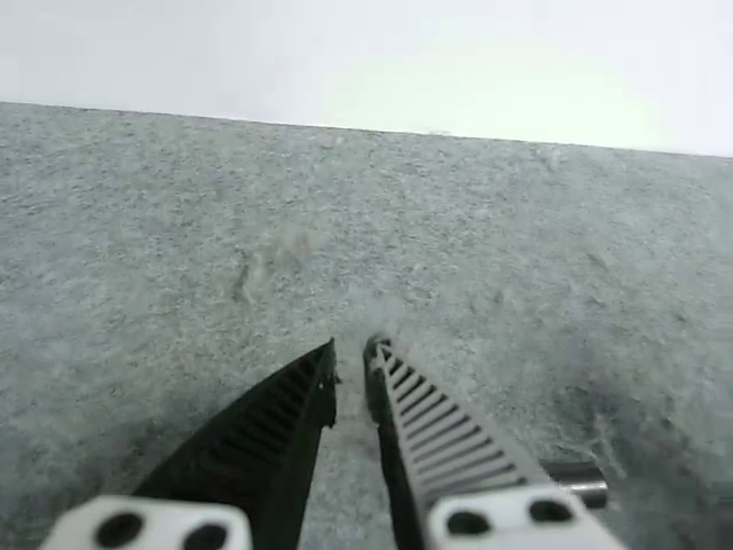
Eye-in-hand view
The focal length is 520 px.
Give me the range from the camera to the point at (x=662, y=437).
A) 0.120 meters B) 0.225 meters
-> B)
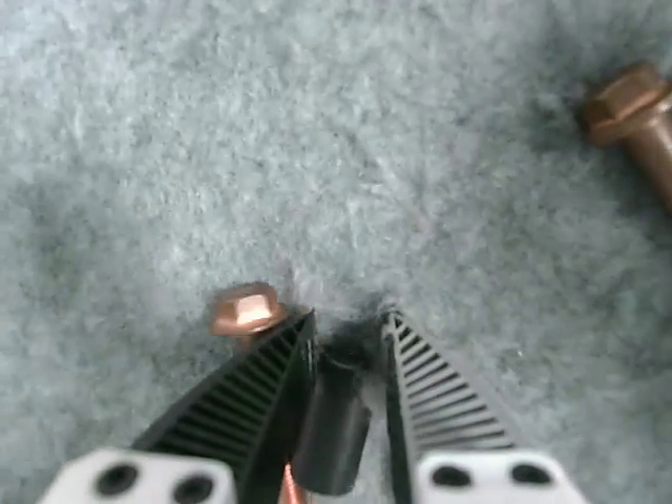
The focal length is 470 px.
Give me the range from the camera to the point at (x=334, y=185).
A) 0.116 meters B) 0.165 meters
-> A)
